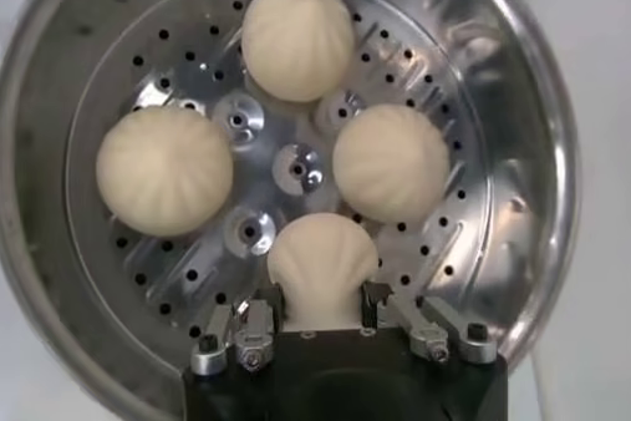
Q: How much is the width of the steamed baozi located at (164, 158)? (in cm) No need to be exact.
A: 7
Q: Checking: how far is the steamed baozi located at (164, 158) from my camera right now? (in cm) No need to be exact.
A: 22
